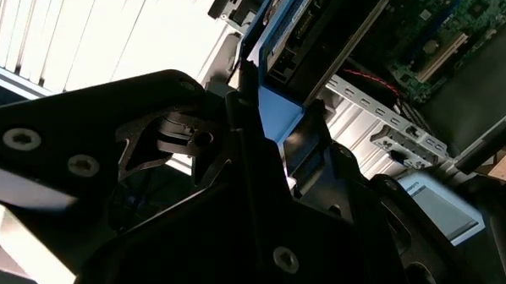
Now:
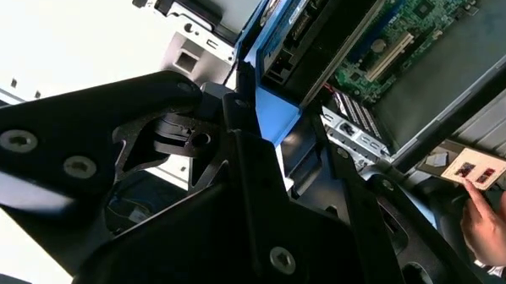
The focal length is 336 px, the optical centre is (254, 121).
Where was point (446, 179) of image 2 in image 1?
[493, 178]
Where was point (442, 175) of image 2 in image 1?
[488, 174]
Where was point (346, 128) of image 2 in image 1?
[412, 131]
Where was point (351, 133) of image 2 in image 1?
[416, 135]
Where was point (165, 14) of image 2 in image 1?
[240, 24]
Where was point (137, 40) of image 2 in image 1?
[187, 47]
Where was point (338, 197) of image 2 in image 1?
on the gripper
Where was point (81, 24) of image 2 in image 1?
[133, 33]
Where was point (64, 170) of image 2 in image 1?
on the gripper
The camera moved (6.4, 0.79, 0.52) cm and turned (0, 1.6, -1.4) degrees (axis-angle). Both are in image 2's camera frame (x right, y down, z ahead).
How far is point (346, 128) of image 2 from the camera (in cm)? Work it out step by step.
Match in image 1: (412, 131)
Lens distortion: small
With the camera's turn undone = (412, 131) rotated by (0, -1.6, 1.4) degrees = (400, 135)
Disparity in x = 400 - 346 = 54 px
Pixels from centre = 400 - 254 = 146 px
Depth = (focal length * move right - pixels from centre * move ahead) / disparity = (336 * 6.4 - 146 * 0.52) / 54 = (2150.4 - 75.92) / 54 = 2074.48 / 54 = 38.4 cm
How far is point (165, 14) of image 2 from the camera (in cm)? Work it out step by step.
Match in image 1: (240, 24)
Lens distortion: small
With the camera's turn undone = (240, 24) rotated by (0, -1.6, 1.4) degrees = (233, 23)
Disparity in x = 233 - 165 = 68 px
Pixels from centre = 233 - 254 = -21 px
Depth = (focal length * move right - pixels from centre * move ahead) / disparity = (336 * 6.4 - (-21) * 0.52) / 68 = (2150.4 - (-10.92)) / 68 = 2161.32 / 68 = 31.8 cm
